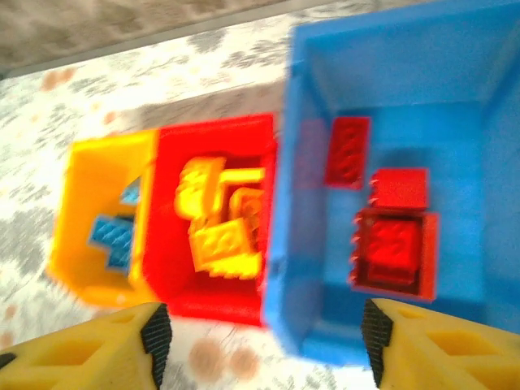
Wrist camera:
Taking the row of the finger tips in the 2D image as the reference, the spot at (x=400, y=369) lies below it.
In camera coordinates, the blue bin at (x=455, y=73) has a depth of 240 mm.
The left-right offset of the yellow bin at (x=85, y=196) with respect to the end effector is 197 mm to the left.
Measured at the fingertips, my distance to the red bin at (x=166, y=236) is 222 mm.
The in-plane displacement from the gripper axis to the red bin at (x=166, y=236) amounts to 89 mm to the left and 88 mm down.
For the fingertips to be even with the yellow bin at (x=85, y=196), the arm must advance 251 mm.
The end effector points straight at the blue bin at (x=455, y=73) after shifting 148 mm to the right and 54 mm up.
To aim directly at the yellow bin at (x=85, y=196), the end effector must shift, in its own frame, down.
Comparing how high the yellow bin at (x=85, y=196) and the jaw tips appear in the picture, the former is higher.
